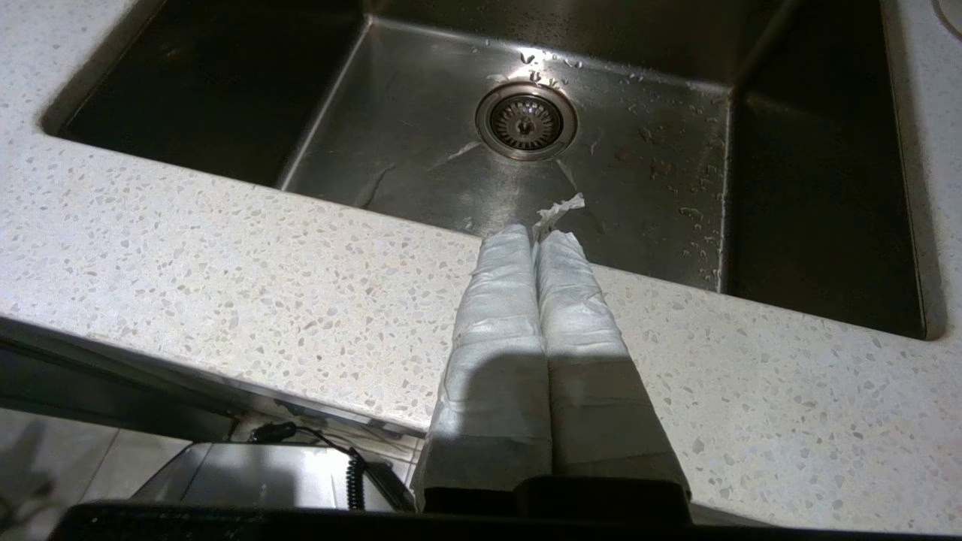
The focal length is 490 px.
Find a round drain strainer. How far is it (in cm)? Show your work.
Location: (526, 113)
Edge pixels: (476, 112), (574, 131)
Apparent size = √((574 − 476)² + (131 − 112)²) = 100 px
Real size ≈ 11.8 cm
Depth = focal length × real size / apparent size = 490 × 11.8 / 100 = 57.8 cm
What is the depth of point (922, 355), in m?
0.218
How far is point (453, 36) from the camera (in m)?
0.631
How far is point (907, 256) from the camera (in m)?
0.274
